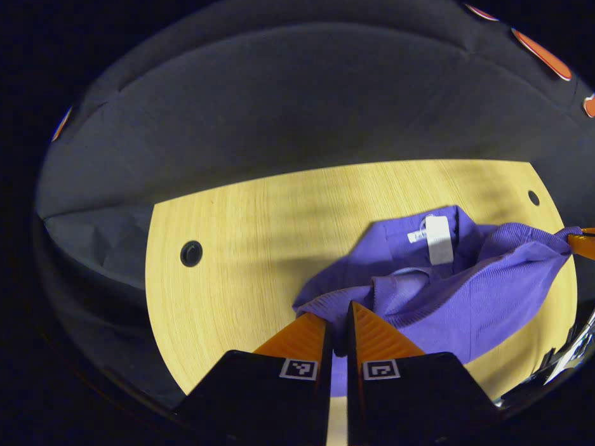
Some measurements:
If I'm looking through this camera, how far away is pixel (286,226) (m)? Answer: around 0.353 m
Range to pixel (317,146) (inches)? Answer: around 12.1 in
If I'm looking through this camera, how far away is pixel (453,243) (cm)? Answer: around 27.9 cm
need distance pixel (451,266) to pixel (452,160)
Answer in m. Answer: around 0.285 m
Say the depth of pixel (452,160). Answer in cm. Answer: around 34.8 cm
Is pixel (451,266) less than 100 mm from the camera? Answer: no
